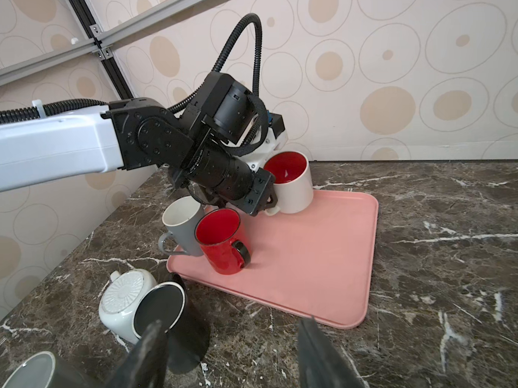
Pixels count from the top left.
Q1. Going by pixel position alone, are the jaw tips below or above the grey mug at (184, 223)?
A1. In the photo, the jaw tips are below the grey mug at (184, 223).

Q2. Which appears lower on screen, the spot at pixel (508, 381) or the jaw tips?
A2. In the image, the spot at pixel (508, 381) appears lower than the jaw tips.

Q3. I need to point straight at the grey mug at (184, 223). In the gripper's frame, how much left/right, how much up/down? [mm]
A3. Shift 89 mm left and 174 mm down.

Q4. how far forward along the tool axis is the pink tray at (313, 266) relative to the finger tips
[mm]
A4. Approx. 271 mm.

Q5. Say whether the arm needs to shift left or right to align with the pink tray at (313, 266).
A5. Right, I think.

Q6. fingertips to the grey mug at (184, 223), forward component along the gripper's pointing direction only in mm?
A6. It's 330 mm.

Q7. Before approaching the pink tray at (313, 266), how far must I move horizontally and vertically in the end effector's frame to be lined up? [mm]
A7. It's 138 mm right and 215 mm down.

